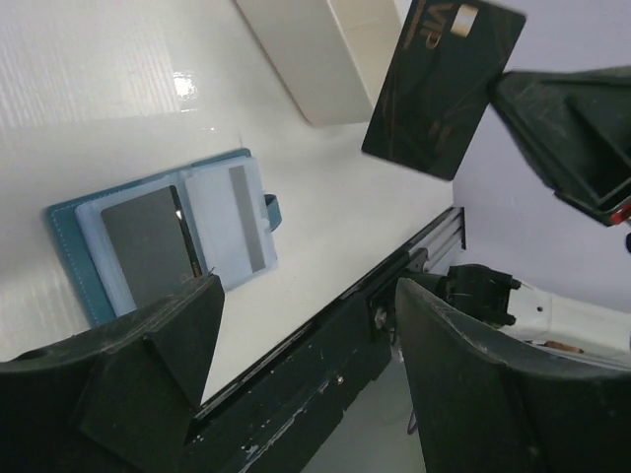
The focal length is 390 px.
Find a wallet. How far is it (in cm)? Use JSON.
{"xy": [134, 240], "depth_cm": 23.7}
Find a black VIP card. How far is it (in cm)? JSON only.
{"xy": [455, 48], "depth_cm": 18.6}
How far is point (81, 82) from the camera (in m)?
0.22
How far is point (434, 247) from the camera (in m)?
0.69
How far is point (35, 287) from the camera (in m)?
0.20
